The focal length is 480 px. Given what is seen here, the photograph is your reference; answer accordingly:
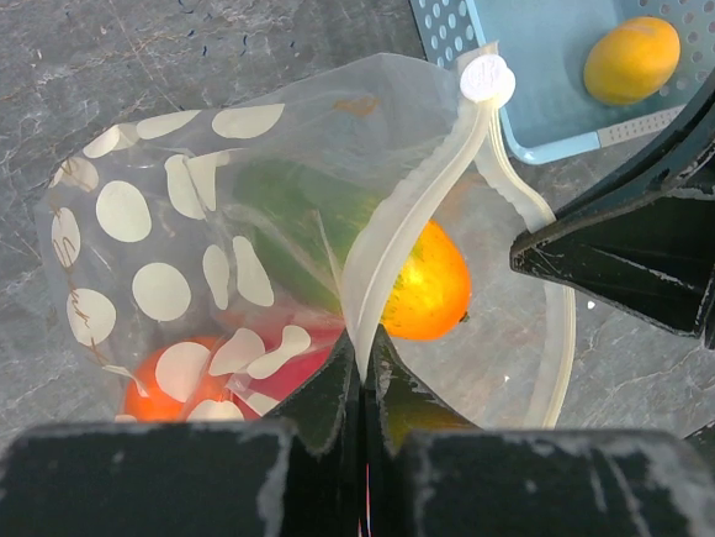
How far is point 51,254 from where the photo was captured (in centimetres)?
29.4

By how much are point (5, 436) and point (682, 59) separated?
54.4 centimetres

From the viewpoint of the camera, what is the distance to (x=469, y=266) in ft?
1.20

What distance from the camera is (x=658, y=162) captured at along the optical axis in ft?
0.55

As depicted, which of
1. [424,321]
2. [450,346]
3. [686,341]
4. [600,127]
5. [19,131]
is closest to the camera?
[424,321]

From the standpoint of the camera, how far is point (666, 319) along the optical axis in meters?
0.18

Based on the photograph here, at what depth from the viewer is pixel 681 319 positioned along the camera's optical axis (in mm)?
178

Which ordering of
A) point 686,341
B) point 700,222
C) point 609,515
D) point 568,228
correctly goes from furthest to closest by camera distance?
point 686,341 > point 568,228 > point 700,222 > point 609,515

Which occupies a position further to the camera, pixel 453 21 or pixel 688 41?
pixel 688 41

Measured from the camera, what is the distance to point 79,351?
29.6 centimetres

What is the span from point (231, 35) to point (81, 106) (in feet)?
0.34

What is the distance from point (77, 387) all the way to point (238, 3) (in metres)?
0.27

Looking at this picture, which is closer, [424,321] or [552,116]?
[424,321]

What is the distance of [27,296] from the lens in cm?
29.3

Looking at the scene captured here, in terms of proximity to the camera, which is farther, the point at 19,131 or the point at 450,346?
the point at 450,346

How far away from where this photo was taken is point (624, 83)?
0.35 meters

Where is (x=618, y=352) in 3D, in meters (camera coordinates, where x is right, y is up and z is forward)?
(0.223, -0.072, 0.401)

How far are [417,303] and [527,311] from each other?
0.20 metres

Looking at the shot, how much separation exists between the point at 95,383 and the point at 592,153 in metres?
0.41

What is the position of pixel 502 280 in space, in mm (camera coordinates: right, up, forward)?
(113, -10, 373)

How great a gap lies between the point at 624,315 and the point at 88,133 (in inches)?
16.80

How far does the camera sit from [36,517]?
0.100 ft

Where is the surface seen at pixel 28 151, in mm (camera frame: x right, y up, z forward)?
(-198, 71, 293)
